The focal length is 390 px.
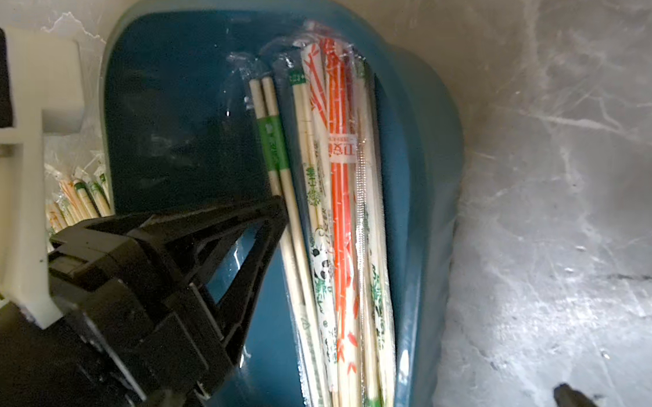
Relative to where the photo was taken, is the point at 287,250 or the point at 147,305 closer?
the point at 147,305

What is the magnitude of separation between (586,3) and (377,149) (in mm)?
89

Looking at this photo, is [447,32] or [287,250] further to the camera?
[287,250]

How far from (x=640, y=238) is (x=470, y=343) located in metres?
0.080

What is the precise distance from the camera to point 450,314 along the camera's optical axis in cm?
17.9

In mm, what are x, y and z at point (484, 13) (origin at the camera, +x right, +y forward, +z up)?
(60, 141, 67)

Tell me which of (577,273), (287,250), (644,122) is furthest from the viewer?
(287,250)

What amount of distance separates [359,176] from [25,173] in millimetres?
120

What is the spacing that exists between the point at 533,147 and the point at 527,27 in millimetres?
41

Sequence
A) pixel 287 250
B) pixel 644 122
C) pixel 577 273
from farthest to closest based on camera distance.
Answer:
pixel 287 250, pixel 577 273, pixel 644 122

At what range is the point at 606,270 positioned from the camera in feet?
0.450

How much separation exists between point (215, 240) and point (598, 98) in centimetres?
15.6

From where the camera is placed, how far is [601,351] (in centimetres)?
14.4

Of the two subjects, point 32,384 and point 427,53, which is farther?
point 427,53

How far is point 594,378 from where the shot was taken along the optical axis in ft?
0.487

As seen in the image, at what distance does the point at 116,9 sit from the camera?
280 mm

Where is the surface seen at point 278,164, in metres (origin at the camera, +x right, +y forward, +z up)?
(-0.024, 0.206, 0.019)

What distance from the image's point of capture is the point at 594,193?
134 mm

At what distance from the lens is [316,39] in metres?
0.171

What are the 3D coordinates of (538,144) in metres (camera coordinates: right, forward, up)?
(0.080, 0.141, 0.021)

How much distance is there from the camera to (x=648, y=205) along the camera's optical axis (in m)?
0.125

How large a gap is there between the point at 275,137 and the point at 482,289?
120 mm

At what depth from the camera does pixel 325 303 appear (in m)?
0.202
